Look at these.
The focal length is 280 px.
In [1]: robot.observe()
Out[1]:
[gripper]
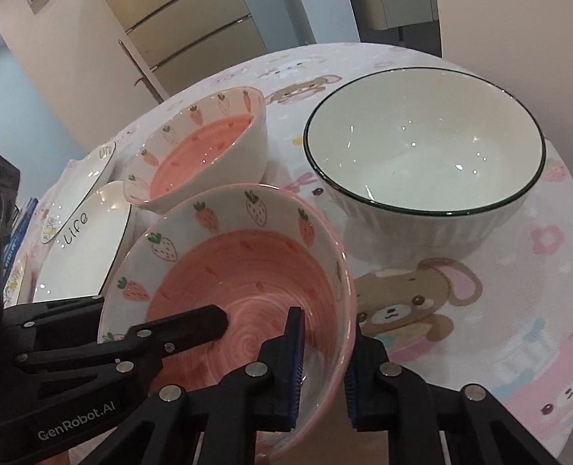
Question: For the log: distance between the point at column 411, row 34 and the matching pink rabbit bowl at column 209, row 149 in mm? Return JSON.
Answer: {"estimate_mm": 2115}

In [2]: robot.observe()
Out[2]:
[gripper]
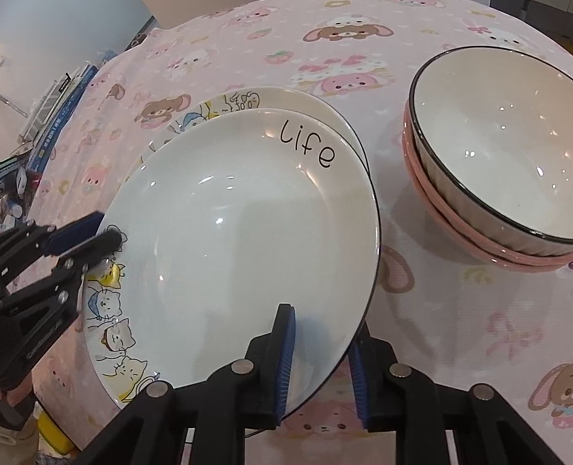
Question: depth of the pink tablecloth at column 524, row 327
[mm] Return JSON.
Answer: {"estimate_mm": 119}

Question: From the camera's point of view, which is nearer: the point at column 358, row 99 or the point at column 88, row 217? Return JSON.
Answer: {"estimate": "point at column 88, row 217"}

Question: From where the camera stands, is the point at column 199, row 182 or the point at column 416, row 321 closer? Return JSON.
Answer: {"estimate": "point at column 416, row 321"}

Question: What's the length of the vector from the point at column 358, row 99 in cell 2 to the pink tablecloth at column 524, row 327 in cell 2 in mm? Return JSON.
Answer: {"estimate_mm": 215}

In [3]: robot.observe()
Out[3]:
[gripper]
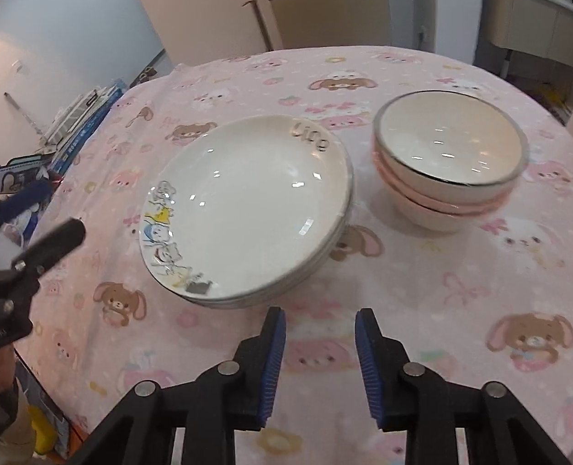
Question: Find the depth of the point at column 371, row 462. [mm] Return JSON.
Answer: {"estimate_mm": 146}

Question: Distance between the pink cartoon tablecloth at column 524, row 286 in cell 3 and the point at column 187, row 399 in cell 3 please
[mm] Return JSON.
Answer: {"estimate_mm": 256}

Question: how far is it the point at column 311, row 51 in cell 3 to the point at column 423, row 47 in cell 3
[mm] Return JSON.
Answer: {"estimate_mm": 1279}

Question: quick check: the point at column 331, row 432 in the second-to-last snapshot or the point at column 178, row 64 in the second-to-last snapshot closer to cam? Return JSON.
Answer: {"estimate": "point at column 331, row 432 in the second-to-last snapshot"}

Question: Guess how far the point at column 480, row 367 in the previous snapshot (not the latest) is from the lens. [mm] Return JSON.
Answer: {"estimate_mm": 123}

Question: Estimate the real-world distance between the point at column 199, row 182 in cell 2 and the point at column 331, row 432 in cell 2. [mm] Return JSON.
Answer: {"estimate_mm": 188}

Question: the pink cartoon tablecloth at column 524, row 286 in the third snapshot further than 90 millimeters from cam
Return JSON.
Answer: {"estimate": true}

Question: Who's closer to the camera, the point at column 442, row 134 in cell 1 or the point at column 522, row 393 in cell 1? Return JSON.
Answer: {"estimate": "point at column 522, row 393 in cell 1"}

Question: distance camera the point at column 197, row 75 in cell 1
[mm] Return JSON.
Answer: {"estimate_mm": 1127}

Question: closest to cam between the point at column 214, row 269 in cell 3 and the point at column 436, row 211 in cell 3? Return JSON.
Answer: {"estimate": "point at column 436, row 211 in cell 3"}

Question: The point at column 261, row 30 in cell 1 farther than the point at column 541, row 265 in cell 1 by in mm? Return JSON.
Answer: {"estimate_mm": 1338}

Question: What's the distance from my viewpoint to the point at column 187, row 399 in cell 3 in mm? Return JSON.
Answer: {"estimate_mm": 70}

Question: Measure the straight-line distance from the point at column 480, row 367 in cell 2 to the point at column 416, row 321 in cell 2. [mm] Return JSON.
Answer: {"estimate_mm": 52}

